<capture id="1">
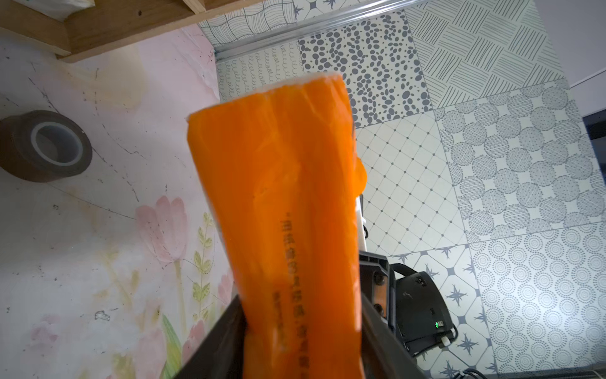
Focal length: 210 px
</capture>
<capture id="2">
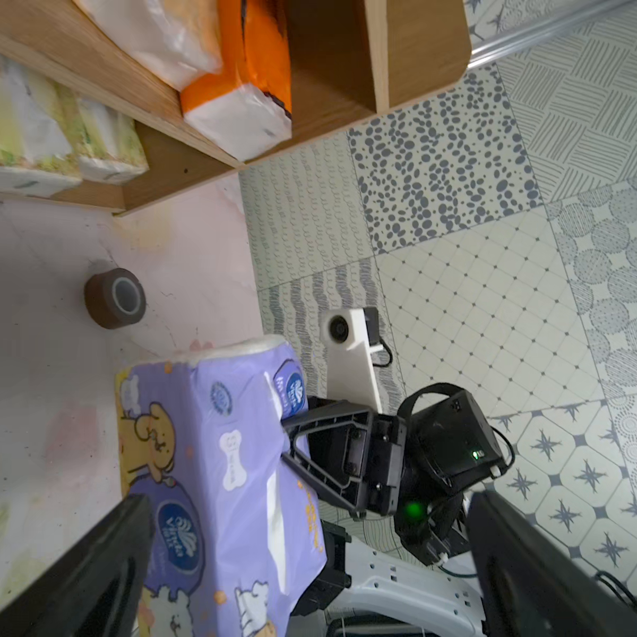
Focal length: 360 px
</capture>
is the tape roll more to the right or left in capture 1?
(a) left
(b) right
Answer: a
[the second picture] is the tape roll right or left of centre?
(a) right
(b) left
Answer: b
